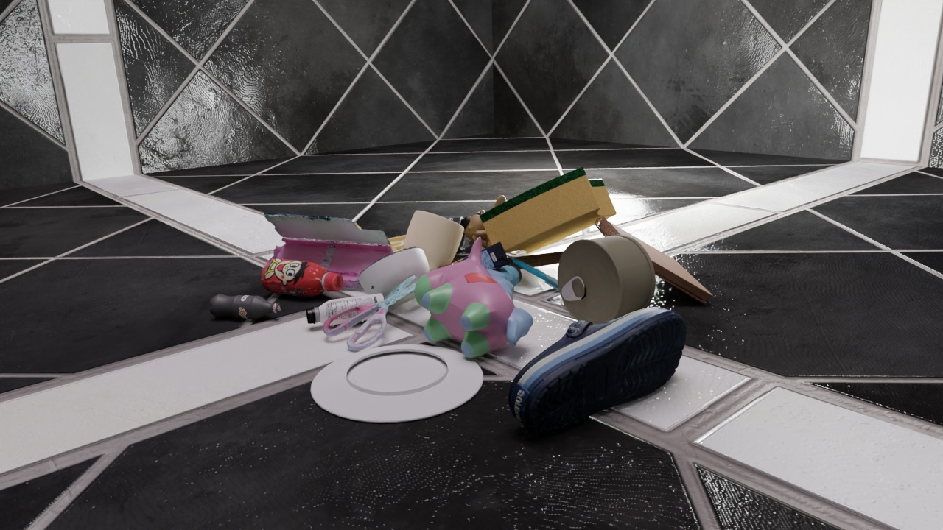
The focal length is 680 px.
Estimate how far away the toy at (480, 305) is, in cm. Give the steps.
Endpoints: (476, 239), (511, 345)
Physical span ≈ 15.6 cm
Span in pixels = sqrt((511 - 476)^2 + (345 - 239)^2) = 112 px
Distance = focal length * physical span / span in pixels = 680 * 15.6 / 112 = 94.7 cm
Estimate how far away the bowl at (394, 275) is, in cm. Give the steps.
Endpoints: (362, 288), (425, 253)
Physical span ≈ 11.5 cm
Span in pixels = sqrt((425 - 362)^2 + (288 - 253)^2) = 72 px
Distance = focal length * physical span / span in pixels = 680 * 11.5 / 72 = 108.6 cm
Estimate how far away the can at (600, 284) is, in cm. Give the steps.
Endpoints: (558, 278), (655, 278)
Physical span ≈ 14.1 cm
Span in pixels = 655 - 558 = 97 px
Distance = focal length * physical span / span in pixels = 680 * 14.1 / 97 = 98.8 cm
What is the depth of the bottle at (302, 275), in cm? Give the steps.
Endpoints: (261, 273), (343, 283)
Physical span ≈ 14.0 cm
Span in pixels = sqrt((343 - 261)^2 + (283 - 273)^2) = 83 px
Distance = focal length * physical span / span in pixels = 680 * 14.0 / 83 = 114.7 cm
